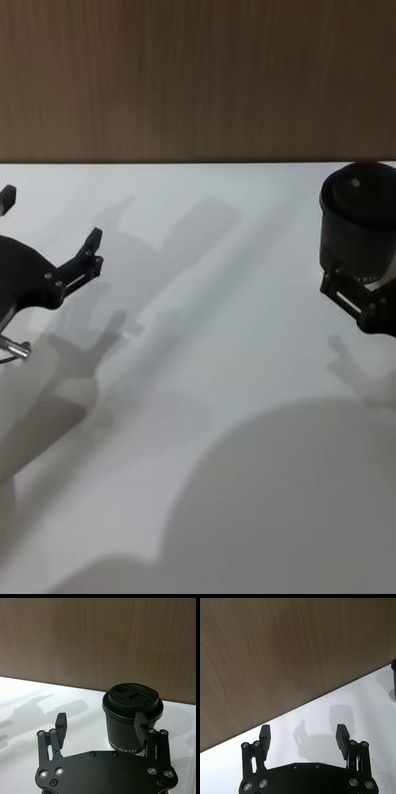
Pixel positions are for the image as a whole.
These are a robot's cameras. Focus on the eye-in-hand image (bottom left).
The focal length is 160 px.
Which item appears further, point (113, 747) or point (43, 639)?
point (43, 639)

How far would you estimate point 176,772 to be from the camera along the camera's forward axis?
0.832 feet

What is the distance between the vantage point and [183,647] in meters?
0.347

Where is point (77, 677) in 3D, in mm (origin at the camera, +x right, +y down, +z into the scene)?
(-59, -52, 455)

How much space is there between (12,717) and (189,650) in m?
0.424

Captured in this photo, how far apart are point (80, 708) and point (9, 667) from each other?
0.290m

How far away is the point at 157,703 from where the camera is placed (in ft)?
0.767

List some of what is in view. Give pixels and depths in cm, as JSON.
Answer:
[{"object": "cup", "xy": [122, 720], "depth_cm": 21.6}, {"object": "straw", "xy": [195, 761], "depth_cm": 27.0}]

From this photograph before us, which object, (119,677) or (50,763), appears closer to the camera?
(50,763)

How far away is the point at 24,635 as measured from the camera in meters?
0.432

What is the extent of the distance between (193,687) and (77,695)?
0.288m

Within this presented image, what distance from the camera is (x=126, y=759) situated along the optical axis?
11.5cm

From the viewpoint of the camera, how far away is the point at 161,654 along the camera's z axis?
1.199 ft

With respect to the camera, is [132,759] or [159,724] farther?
[159,724]

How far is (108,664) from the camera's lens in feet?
1.340

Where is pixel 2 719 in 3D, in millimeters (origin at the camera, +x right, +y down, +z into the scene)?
(-222, 54, 362)

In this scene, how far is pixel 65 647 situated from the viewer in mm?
418

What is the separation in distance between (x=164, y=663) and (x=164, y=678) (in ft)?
0.123
